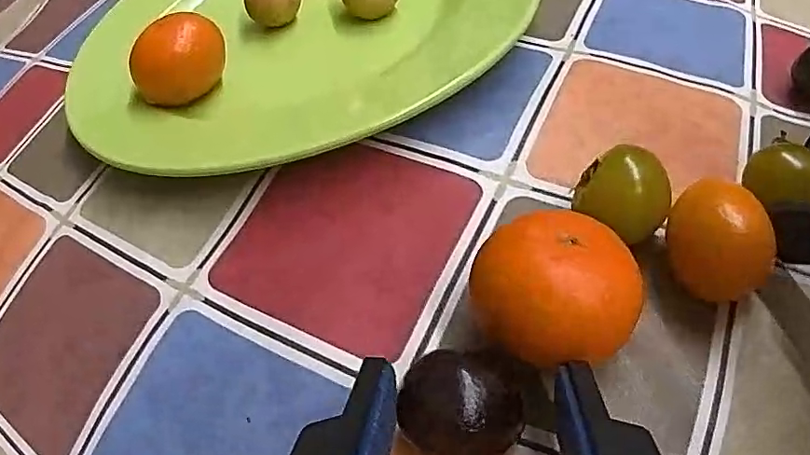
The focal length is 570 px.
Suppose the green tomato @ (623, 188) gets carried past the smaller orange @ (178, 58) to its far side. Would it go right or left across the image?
Left.
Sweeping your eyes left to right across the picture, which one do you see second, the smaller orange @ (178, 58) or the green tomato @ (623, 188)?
The green tomato.
